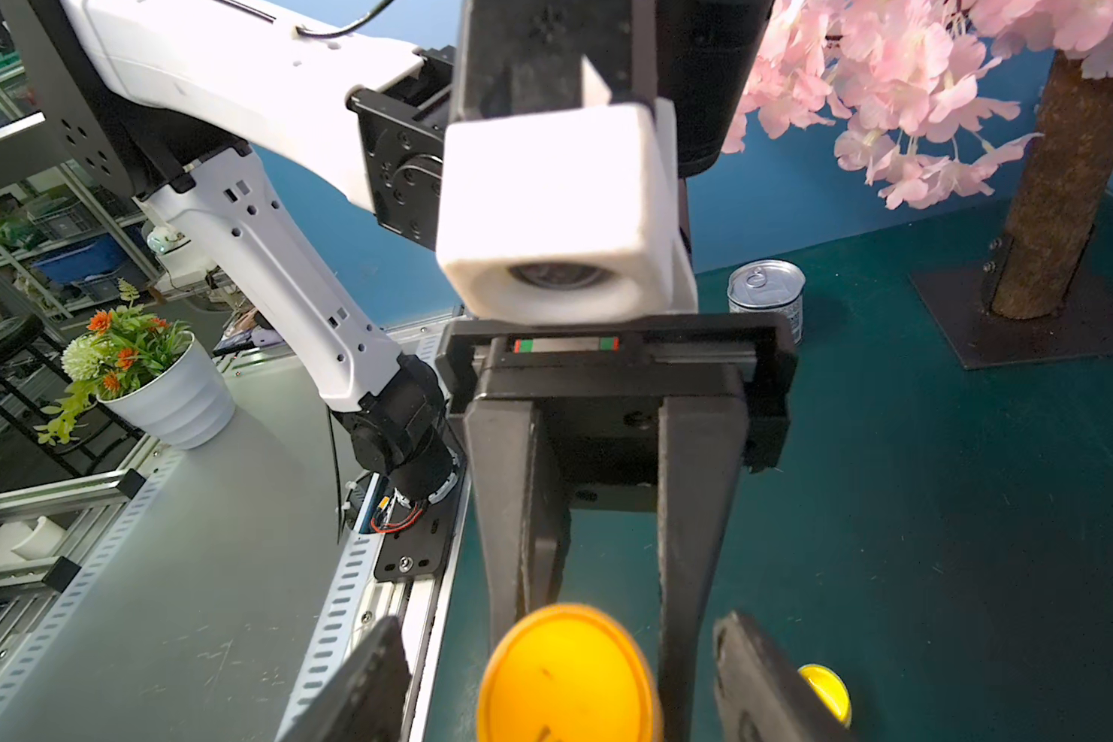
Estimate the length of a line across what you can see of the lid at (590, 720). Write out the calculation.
Physical size ~ 3.1 cm
Opposite edges: (477, 720), (660, 720)
Size in the image = 660 - 477 = 183 px
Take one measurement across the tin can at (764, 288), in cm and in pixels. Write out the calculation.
Physical size ~ 8.2 cm
Opposite edges: (733, 273), (802, 307)
Size in the image = sqrt((802 - 733)**2 + (307 - 273)**2) = 77 px
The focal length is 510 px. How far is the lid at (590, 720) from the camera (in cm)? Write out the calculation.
Depth = focal length * physical size / size in the image = 510 * 3.1 / 183 = 8.6 cm
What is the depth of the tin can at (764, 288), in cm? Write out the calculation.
Depth = focal length * physical size / size in the image = 510 * 8.2 / 77 = 54.3 cm
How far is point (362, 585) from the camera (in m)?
0.489
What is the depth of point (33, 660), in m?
0.547
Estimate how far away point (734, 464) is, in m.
0.127
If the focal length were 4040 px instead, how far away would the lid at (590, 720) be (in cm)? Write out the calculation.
Depth = focal length * physical size / size in the image = 4040 * 3.1 / 183 = 68.4 cm
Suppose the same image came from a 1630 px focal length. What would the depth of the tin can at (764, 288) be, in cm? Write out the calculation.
Depth = focal length * physical size / size in the image = 1630 * 8.2 / 77 = 173.6 cm
